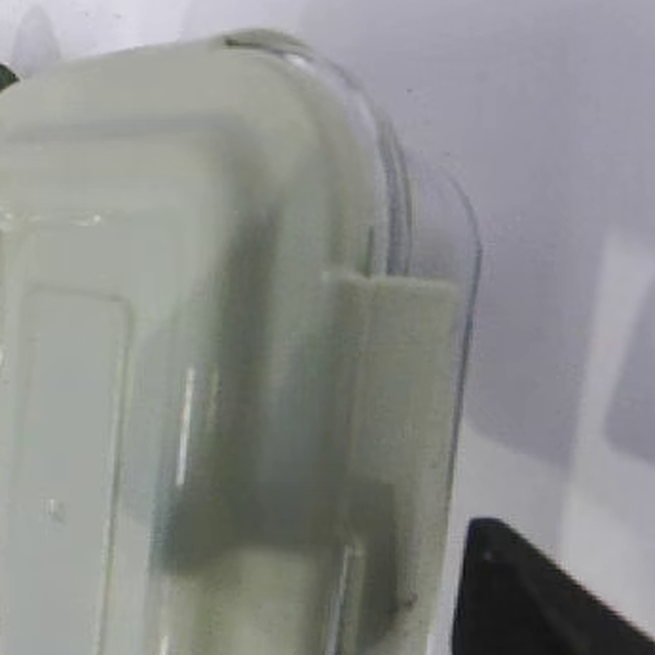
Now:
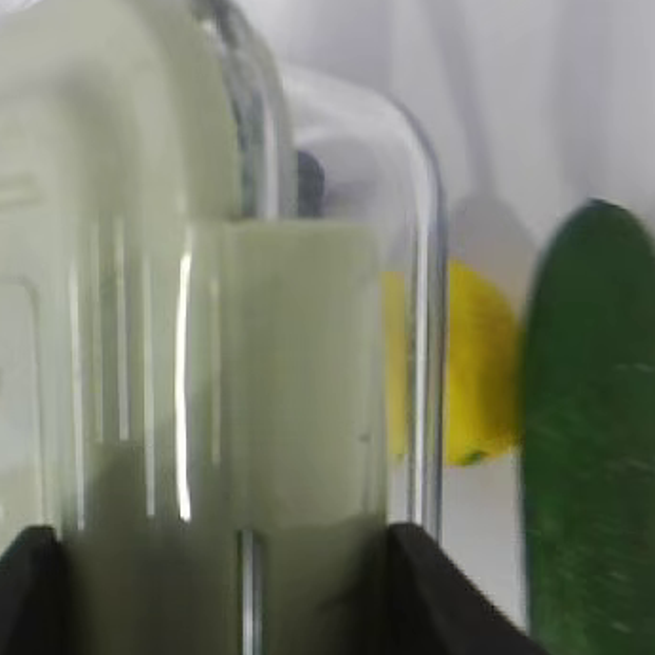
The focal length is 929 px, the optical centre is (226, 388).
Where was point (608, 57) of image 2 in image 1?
out of view
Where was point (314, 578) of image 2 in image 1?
moved
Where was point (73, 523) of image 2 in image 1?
moved
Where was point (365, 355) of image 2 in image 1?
moved
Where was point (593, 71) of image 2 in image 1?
out of view
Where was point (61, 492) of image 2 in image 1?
moved
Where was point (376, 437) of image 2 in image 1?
moved
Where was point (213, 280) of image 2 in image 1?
moved
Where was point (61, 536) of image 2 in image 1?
on the gripper
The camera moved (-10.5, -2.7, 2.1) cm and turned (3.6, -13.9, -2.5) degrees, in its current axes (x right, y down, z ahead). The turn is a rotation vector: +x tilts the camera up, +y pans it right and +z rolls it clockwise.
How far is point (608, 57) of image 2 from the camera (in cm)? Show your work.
Match in image 1: out of view, so can't triangulate
Depth ≈ 27.2 cm
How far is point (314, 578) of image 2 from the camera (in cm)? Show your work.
Match in image 1: it moved, so can't triangulate
Depth ≈ 9.6 cm
